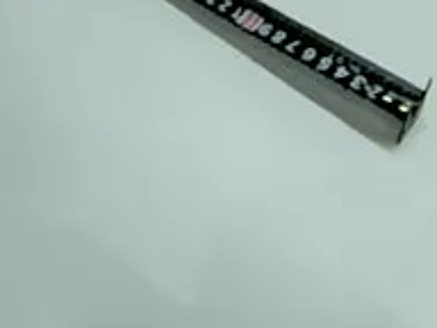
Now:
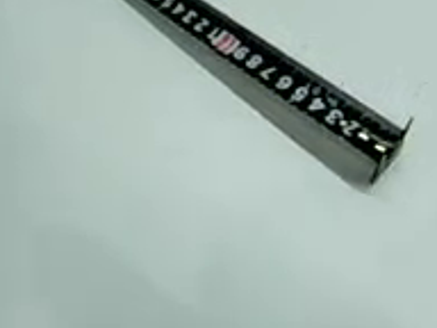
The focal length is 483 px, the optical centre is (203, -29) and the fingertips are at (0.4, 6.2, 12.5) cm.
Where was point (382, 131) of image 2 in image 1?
[405, 93]
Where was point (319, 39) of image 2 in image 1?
[340, 18]
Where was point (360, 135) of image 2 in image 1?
[384, 98]
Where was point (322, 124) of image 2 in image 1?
[347, 89]
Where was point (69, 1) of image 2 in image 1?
out of view
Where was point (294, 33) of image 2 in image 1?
[313, 9]
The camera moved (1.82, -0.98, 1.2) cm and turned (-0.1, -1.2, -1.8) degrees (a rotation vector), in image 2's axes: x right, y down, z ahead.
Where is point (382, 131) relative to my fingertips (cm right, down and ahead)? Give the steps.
Match in image 1: (405, 93)
Lens distortion: too large to triangulate
Depth ≈ 18.6 cm
Right of the camera ≈ 7.5 cm
Down from the camera ≈ 6.8 cm
Offset = (right, down, depth) − fingertips = (7.5, 6.8, 18.6) − (0.4, 6.2, 12.5) = (7.1, 0.6, 6.1) cm
Is that point where the fingertips would close? no
